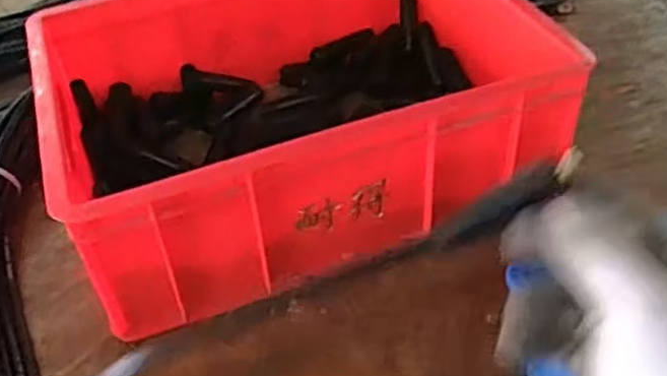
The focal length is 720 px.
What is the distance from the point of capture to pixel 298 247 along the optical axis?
0.56 m

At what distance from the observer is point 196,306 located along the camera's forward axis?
0.55 metres

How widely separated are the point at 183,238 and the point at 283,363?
0.12 m

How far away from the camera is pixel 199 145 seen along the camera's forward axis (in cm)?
71.7

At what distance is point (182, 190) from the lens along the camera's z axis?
48.1cm

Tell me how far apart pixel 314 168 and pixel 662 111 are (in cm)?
40.3

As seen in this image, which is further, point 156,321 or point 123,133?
point 123,133

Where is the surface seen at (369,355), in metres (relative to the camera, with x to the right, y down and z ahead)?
(0.026, 0.124, 0.540)

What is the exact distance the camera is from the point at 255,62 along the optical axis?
2.440ft

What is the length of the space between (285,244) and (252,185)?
6.9 centimetres

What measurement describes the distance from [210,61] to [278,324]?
0.988 feet

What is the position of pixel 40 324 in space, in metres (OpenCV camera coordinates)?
(-0.239, 0.111, 0.571)

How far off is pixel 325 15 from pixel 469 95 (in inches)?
10.11

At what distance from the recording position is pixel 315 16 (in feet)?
2.43

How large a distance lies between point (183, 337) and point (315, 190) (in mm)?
153

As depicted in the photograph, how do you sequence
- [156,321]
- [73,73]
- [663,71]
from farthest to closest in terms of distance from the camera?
[663,71]
[73,73]
[156,321]

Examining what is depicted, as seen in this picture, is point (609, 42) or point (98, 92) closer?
point (98, 92)

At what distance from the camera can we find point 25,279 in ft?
1.96

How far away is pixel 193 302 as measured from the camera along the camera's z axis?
54.8 centimetres

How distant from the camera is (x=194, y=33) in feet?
2.32

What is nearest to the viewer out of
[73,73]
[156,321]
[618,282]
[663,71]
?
[618,282]

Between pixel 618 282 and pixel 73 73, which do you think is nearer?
pixel 618 282

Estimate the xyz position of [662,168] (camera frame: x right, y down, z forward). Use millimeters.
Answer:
(292, -18, 674)
